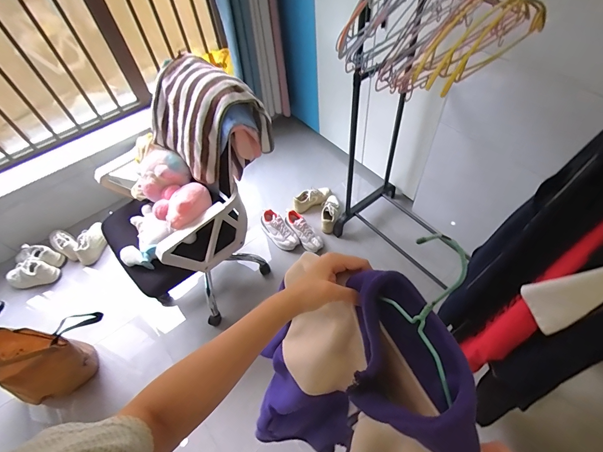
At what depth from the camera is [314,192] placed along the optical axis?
71.56 inches

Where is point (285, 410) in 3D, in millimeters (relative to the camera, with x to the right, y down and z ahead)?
(-34, 397, 680)

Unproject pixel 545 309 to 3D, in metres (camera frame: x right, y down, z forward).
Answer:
(0.446, 0.153, 0.573)

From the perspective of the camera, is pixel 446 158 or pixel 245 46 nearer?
pixel 446 158

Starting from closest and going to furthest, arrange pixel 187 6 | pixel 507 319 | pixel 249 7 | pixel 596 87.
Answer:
1. pixel 507 319
2. pixel 596 87
3. pixel 249 7
4. pixel 187 6

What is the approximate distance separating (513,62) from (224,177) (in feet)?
3.44

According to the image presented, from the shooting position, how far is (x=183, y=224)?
1.07 metres

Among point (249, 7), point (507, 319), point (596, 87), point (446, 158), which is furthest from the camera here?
point (249, 7)

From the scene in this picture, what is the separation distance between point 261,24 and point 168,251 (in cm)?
138.4

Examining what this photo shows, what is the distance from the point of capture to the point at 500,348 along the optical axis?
71.3cm

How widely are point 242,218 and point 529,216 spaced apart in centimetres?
91.2

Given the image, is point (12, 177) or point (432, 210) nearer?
point (432, 210)

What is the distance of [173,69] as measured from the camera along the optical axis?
104.6 centimetres

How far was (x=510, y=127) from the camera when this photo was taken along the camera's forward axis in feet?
3.87

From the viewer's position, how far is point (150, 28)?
5.709 ft

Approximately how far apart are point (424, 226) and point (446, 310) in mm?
874

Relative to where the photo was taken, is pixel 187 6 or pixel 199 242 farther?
pixel 187 6

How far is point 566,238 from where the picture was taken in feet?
1.79

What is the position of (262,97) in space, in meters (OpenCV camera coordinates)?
(-0.253, -0.850, 2.105)

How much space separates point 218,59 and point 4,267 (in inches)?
70.57

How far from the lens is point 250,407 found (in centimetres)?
114.6

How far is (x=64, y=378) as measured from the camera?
1.28 m

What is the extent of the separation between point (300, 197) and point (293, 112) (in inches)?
28.11
